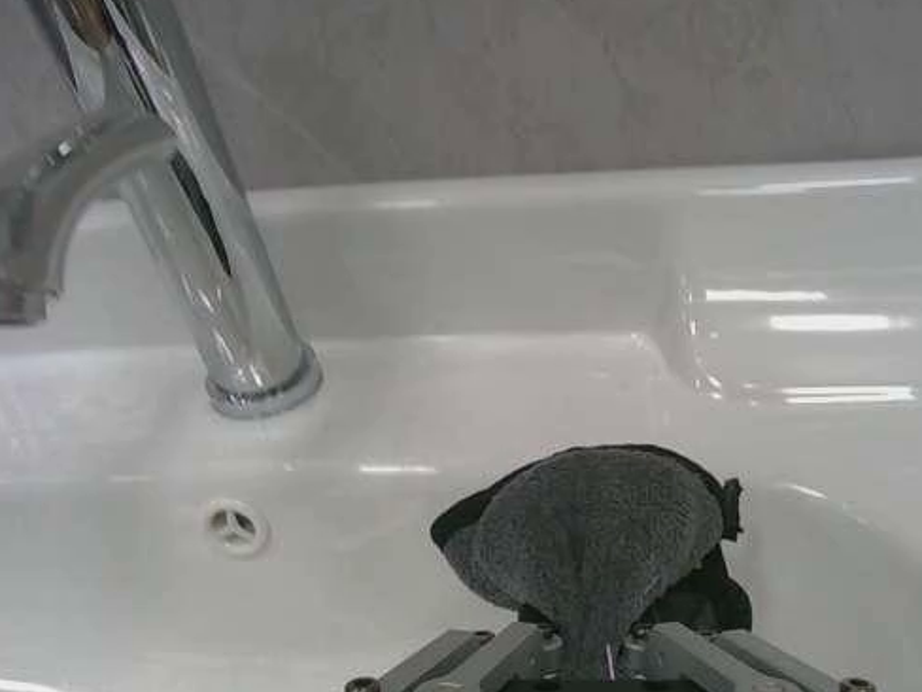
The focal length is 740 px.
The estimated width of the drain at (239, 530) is 1in.
